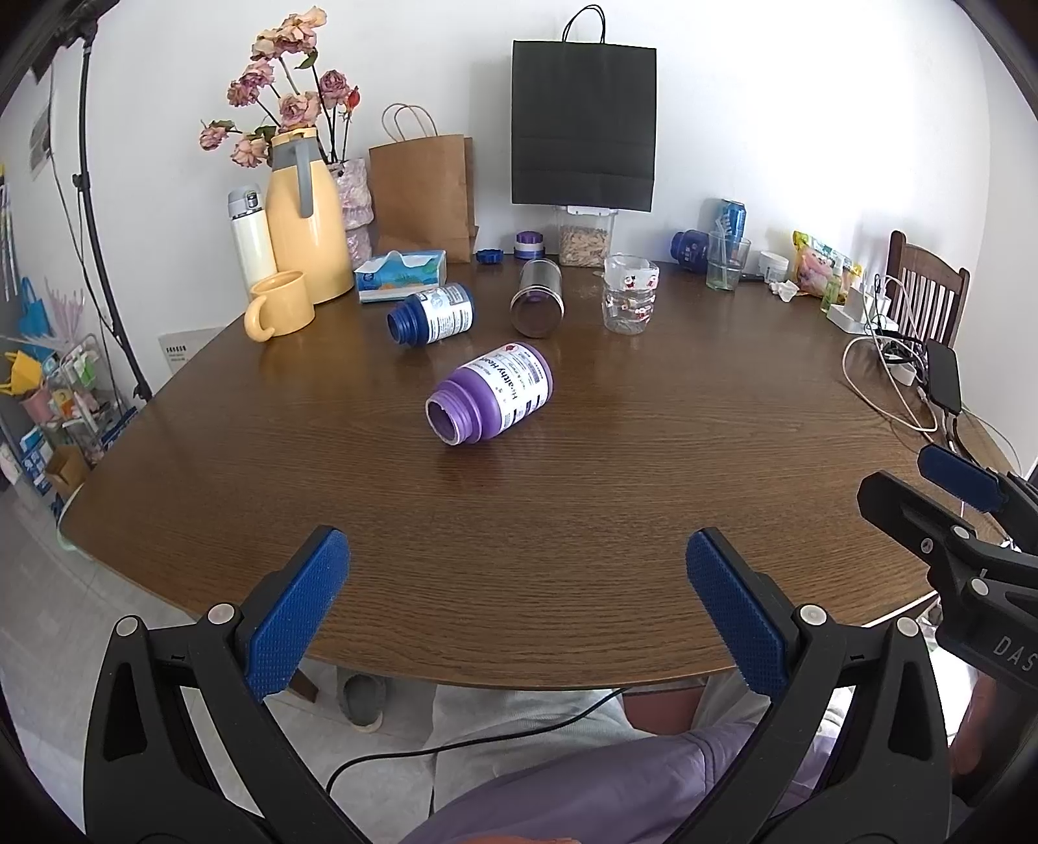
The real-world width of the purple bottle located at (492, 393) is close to 6.1 centimetres.
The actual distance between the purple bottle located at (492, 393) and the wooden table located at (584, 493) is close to 10.1 centimetres.
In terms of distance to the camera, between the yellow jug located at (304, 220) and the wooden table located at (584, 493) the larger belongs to the yellow jug.
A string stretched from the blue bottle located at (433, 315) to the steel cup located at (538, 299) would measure 12.2 centimetres.
